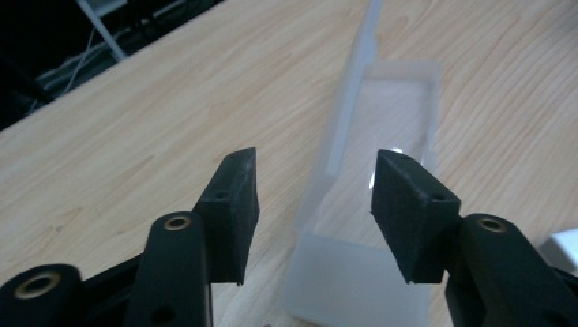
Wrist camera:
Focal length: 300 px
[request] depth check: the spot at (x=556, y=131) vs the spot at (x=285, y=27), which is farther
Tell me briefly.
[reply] The spot at (x=285, y=27), by depth.
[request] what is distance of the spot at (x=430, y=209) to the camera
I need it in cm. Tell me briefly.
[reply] Estimated at 7.4 centimetres.
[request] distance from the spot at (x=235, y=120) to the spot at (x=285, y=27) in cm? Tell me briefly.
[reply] Somewhere around 15.3 centimetres.
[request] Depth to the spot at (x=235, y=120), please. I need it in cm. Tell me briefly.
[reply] Approximately 27.5 centimetres.
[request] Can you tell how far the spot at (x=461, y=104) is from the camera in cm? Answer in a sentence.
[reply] It's 23.3 centimetres away.
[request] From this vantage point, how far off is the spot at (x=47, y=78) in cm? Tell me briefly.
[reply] 157.4 centimetres from the camera.
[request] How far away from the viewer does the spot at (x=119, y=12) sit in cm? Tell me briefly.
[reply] Approximately 157.8 centimetres.
